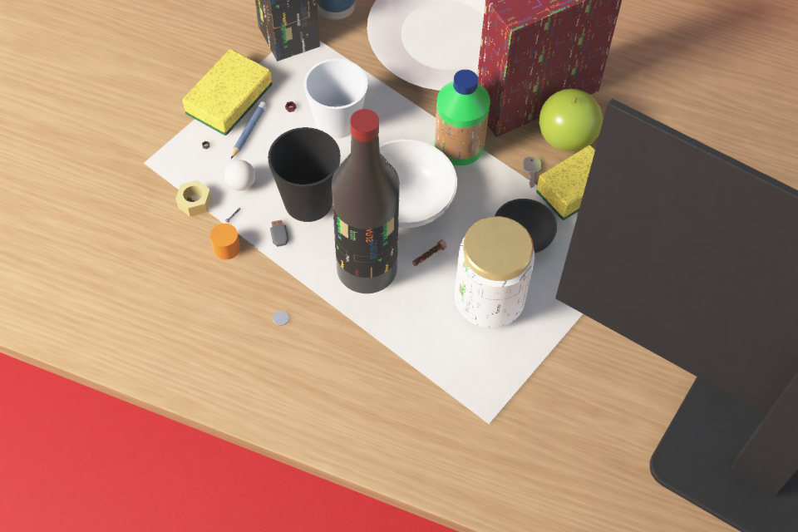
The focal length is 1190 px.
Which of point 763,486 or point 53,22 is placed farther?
point 53,22

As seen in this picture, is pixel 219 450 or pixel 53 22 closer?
pixel 53 22

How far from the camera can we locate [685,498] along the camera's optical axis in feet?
4.395

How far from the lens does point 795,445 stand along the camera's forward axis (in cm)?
122.9

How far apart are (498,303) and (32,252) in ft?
1.933

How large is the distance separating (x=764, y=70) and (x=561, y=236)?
0.410 m

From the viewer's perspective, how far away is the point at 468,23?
169.0cm

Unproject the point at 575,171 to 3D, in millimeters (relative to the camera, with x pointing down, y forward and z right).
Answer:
(-121, 1521, 226)

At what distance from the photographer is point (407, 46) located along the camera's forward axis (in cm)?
166.6

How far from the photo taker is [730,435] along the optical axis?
4.504 feet

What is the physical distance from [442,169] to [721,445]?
0.486 meters

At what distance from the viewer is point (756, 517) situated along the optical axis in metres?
1.324

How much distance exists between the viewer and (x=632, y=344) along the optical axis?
1441mm

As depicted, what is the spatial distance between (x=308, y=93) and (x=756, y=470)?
2.357ft

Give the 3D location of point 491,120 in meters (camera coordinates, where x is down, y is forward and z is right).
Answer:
(-0.194, 1.583, 0.123)

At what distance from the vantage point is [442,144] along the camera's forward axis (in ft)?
5.065

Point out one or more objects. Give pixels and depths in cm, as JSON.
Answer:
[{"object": "bottle", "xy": [366, 210], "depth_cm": 130.7}, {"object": "ball", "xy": [239, 174], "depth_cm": 151.1}]

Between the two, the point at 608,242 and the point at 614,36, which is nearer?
the point at 608,242
